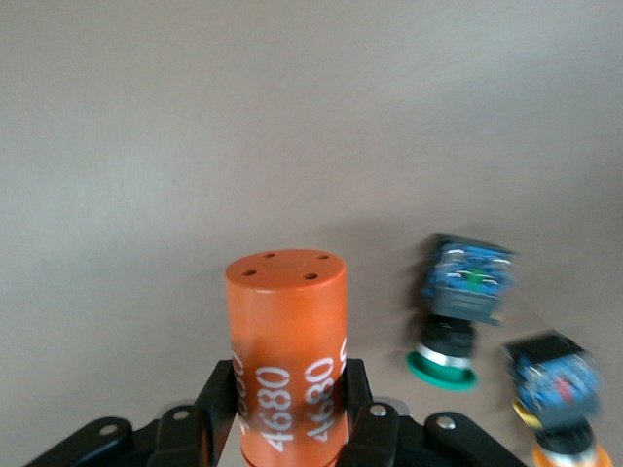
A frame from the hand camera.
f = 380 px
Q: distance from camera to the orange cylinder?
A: 13.2 cm
